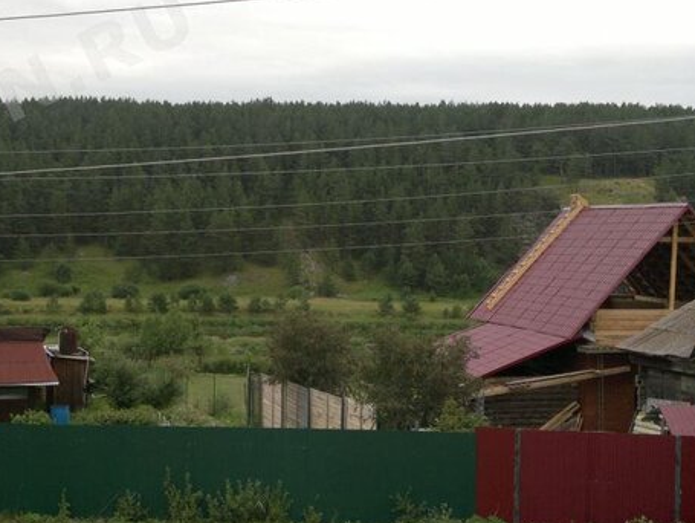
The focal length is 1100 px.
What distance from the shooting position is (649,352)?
2579cm

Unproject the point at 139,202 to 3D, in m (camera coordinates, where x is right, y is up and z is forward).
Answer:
(-14.94, 4.20, 78.36)

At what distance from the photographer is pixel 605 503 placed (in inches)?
704

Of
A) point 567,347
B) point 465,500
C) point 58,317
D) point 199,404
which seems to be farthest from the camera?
point 58,317

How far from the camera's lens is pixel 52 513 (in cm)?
1804

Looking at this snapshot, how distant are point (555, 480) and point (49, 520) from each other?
8.35 m

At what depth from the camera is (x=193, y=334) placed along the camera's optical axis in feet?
173

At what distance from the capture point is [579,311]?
31.6 metres

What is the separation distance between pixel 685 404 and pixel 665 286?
11248 mm

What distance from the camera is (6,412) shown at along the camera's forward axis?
28.8 metres

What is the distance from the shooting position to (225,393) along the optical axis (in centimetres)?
4103

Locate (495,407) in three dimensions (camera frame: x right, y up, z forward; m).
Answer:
(3.79, -3.76, 28.24)

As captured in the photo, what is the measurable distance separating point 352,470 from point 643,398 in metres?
12.0

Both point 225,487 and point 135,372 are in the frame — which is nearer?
point 225,487

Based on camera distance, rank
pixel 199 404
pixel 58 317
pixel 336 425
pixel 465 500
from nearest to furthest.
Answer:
pixel 465 500 → pixel 336 425 → pixel 199 404 → pixel 58 317

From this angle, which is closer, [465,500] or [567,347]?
[465,500]

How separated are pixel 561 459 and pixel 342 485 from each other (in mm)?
3592

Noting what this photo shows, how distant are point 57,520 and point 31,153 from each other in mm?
57123

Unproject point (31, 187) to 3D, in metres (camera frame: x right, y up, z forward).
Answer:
(-20.89, 4.88, 71.71)

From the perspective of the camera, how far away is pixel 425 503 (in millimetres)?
18030

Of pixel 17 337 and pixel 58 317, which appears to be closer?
pixel 17 337

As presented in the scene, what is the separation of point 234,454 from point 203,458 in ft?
1.69

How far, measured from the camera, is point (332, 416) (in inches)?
1033
